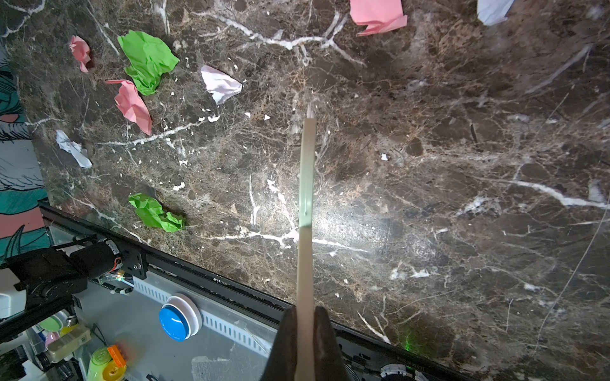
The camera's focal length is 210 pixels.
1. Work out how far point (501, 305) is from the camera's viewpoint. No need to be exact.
9 in
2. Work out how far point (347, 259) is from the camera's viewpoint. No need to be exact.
11 in
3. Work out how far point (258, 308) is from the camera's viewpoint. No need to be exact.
14 in
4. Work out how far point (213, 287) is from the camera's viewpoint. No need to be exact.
16 in
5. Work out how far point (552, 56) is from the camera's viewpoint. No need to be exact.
7 in
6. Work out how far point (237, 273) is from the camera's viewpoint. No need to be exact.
14 in
